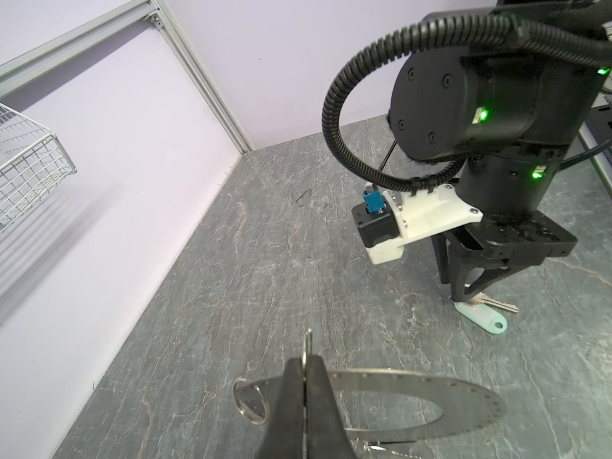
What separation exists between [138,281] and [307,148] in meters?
0.481

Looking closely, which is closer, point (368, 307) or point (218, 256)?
point (368, 307)

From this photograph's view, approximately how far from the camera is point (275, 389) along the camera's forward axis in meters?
0.109

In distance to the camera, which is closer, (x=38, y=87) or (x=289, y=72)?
(x=38, y=87)

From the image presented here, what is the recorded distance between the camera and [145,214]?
573 millimetres

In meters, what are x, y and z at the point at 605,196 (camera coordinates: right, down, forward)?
(0.331, -0.034, 0.293)

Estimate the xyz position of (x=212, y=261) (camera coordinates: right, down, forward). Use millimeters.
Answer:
(-191, 61, 525)

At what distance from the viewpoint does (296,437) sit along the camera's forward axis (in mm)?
62

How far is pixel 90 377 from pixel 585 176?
0.801 m

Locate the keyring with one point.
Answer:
(476, 406)

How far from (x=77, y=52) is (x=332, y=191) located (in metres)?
0.520

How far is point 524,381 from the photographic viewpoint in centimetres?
22.9

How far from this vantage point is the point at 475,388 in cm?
11.7

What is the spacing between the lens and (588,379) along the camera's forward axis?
0.705 feet

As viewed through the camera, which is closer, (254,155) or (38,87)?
(38,87)

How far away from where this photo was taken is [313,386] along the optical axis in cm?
7.7

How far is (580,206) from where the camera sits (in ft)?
0.977

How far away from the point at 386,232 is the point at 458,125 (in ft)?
0.331
